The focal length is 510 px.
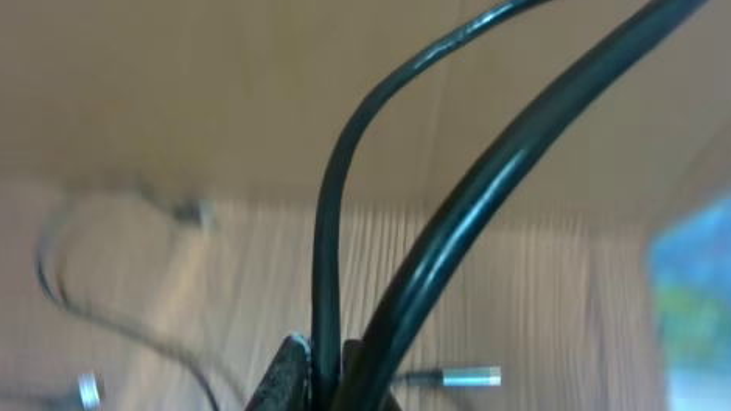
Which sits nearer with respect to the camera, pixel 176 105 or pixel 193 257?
pixel 176 105

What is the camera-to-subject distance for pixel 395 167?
1.344 feet

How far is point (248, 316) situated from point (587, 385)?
0.896ft

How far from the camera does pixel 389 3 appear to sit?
25.7cm

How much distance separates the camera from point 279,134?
0.38 meters

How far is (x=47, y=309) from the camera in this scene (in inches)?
17.27

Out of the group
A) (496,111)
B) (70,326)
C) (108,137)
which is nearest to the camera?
(496,111)

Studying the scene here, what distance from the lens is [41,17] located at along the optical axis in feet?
0.94

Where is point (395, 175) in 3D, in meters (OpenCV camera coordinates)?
(0.024, -0.026, 0.420)

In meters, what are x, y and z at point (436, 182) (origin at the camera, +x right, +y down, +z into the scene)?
(0.057, -0.019, 0.419)

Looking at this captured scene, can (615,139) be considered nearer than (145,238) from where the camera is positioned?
Yes

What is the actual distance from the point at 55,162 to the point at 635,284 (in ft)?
1.70

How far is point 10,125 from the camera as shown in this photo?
0.39 m

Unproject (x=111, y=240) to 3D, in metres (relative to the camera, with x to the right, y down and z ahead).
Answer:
(-0.239, 0.033, 0.461)

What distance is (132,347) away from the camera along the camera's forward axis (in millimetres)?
423

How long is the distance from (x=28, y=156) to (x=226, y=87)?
0.815 ft

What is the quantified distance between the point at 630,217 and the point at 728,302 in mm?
95

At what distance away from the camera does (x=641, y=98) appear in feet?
1.04

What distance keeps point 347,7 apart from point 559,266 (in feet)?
0.95

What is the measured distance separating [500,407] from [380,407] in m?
0.37

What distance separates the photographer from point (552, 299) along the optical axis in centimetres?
42.5

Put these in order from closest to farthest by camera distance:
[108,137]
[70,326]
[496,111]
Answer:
[496,111] < [108,137] < [70,326]

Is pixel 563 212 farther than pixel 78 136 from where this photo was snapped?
Yes
